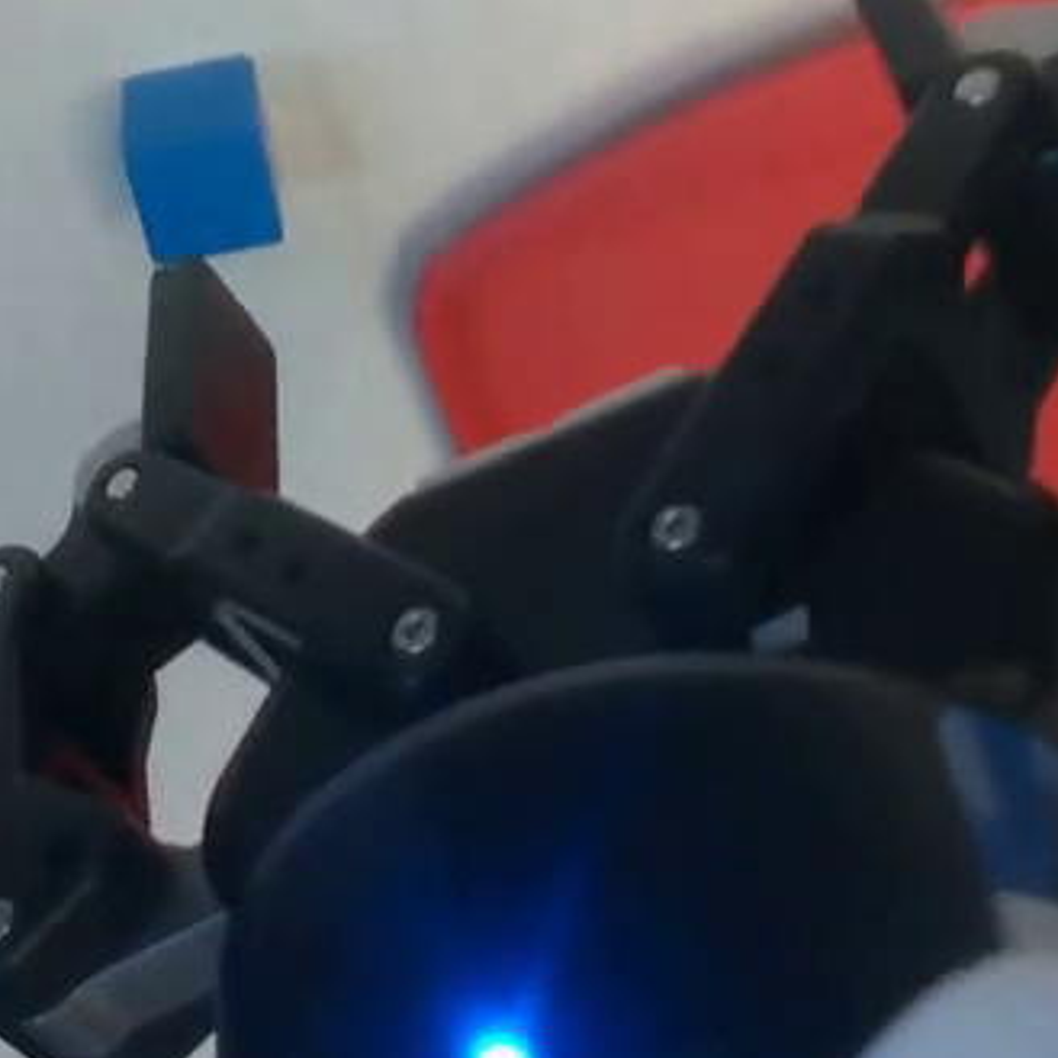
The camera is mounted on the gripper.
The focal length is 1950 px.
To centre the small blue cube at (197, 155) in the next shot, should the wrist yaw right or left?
Left.
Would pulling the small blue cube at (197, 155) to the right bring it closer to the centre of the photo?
Yes.
